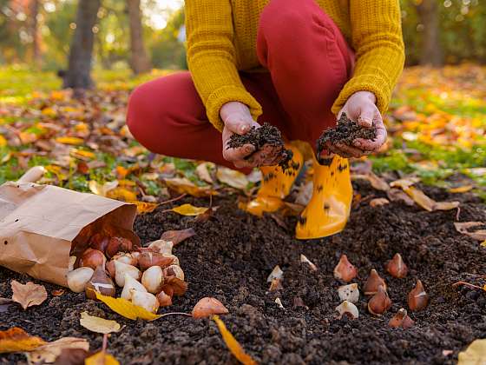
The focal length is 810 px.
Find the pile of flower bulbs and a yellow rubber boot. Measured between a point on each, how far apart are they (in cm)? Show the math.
Pile of flower bulbs: pixel (128, 271), depth ≈ 132.1 cm
Yellow rubber boot: pixel (327, 201), depth ≈ 162.2 cm
Difference in the image plane ≈ 37.4 cm
Depth difference = 162.2 - 132.1 = 30.1 cm
Straight-line distance = √(difference in the image plane² + depth difference²) = √(37.4² + 30.1²) = 48.0 cm
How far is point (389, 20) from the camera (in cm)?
156.5
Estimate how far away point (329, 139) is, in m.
1.38
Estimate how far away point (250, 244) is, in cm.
153.6
